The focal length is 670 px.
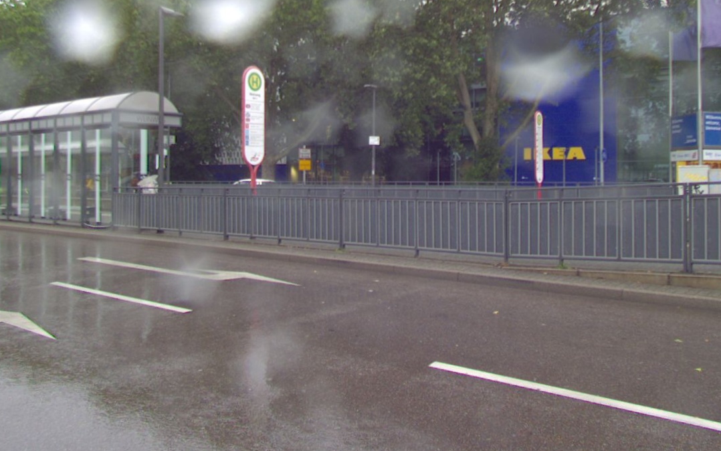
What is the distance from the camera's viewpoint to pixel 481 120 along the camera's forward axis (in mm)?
35687

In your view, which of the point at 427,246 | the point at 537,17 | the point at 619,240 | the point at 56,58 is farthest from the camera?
the point at 56,58

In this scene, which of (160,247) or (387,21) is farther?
(387,21)

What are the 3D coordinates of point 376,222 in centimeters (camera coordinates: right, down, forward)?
(24, -5, 1003)

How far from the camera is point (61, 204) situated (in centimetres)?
1627

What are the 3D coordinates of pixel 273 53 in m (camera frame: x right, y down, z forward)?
(-5.55, -10.69, 41.98)

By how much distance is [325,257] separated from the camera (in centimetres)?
991

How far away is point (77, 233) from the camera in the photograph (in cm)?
1482

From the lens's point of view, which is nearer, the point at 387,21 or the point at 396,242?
the point at 396,242

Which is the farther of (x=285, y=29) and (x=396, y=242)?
(x=285, y=29)

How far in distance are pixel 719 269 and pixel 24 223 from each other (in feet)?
54.3

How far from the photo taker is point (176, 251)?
39.5ft

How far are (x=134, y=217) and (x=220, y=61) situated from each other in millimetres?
28797

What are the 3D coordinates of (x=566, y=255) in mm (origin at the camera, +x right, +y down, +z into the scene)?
(2477, 346, 8168)

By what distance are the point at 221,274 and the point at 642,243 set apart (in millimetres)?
7302

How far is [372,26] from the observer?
33429 mm

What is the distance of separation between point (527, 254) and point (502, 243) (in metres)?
0.39

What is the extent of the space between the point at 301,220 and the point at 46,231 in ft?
26.2

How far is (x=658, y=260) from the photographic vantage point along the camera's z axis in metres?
7.51

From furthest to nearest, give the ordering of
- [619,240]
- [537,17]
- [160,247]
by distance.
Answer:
[537,17]
[160,247]
[619,240]

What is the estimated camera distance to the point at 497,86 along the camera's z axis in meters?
35.5

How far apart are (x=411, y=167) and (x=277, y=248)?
162 feet

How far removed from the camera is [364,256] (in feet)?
32.8
